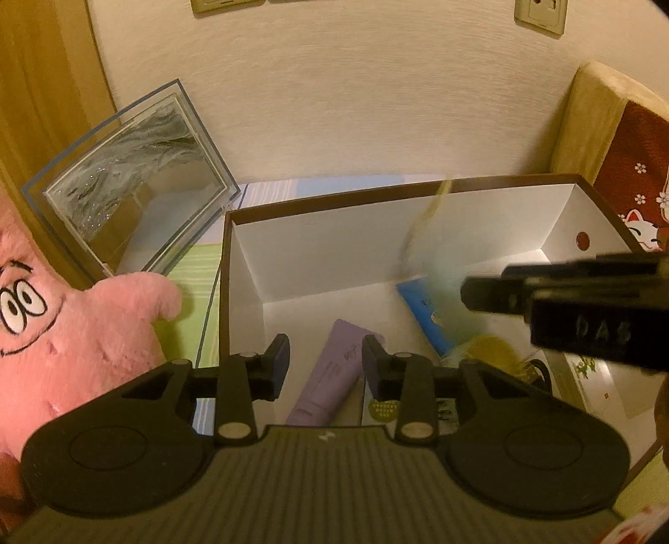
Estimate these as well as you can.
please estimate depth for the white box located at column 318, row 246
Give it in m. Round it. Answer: roughly 0.25 meters
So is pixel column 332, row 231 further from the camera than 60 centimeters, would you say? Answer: nope
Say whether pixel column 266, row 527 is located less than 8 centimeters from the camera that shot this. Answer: yep
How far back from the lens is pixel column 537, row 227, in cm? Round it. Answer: roughly 28 centimeters
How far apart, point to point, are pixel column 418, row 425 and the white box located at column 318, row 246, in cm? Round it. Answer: roughly 19 centimeters
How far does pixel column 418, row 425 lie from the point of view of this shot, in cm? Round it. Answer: roughly 6 centimeters
